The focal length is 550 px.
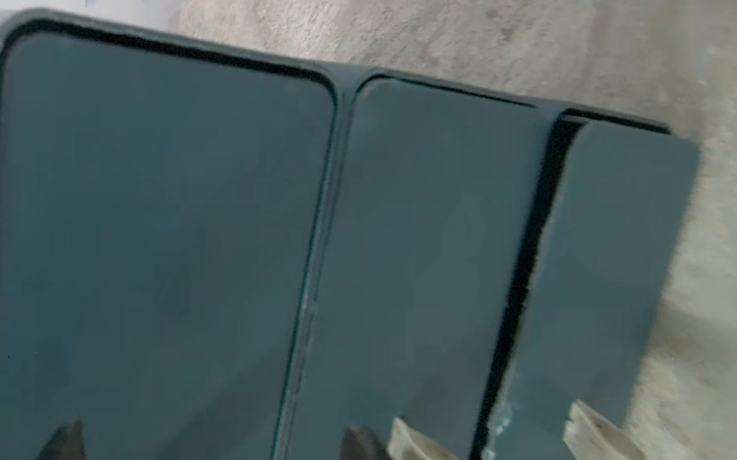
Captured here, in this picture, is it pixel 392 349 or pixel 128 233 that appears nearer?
pixel 128 233

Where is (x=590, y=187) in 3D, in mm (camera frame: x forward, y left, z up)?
(184, -62, 13)

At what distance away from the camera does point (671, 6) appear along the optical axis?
226 millimetres

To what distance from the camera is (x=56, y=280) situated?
0.314 ft

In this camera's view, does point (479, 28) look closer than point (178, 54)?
No

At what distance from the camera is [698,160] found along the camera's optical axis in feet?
0.727

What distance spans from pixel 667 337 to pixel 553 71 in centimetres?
10.3

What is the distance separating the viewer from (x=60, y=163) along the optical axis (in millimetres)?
89

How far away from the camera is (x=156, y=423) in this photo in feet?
0.391

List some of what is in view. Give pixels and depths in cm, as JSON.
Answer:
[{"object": "top drawer", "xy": [154, 251], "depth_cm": 10.6}, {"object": "bottom drawer", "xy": [603, 293], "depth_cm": 20.7}]

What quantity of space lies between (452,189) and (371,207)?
0.026 m

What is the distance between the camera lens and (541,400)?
0.661ft

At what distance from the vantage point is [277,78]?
4.38 inches

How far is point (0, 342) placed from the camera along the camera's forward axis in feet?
0.305

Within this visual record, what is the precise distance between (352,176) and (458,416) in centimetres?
8.5

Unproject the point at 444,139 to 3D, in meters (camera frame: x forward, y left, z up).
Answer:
(0.147, -0.018, 0.022)

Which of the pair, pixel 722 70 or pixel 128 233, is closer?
pixel 128 233
